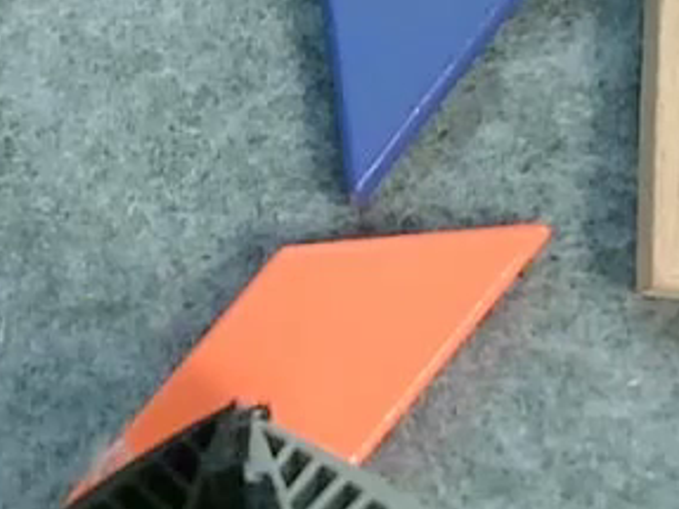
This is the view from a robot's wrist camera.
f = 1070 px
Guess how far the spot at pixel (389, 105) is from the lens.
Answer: 13.8 cm
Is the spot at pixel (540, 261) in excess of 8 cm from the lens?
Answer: Yep
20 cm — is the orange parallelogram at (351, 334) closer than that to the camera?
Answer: Yep
